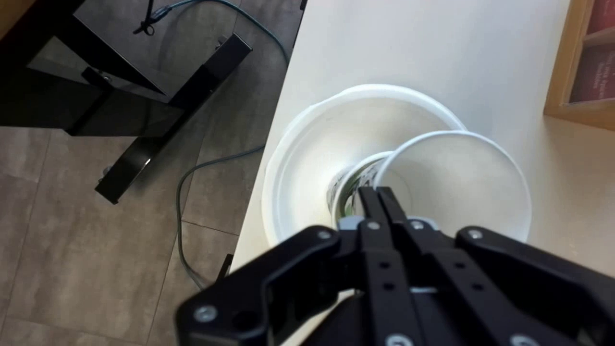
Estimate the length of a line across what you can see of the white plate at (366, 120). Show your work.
Real size ≈ 18.9 cm
Opposite edges: (261, 208), (421, 93)
Apparent size = sqrt((421 - 261)^2 + (208 - 93)^2) = 197 px
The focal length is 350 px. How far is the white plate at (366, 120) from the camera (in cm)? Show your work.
Distance from the camera = focal length * real size / apparent size = 350 * 18.9 / 197 = 33.6 cm
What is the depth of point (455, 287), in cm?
8.9
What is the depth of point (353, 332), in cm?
8.2
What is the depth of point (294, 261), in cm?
10.5
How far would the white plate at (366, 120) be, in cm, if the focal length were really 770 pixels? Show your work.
Distance from the camera = focal length * real size / apparent size = 770 * 18.9 / 197 = 73.9 cm
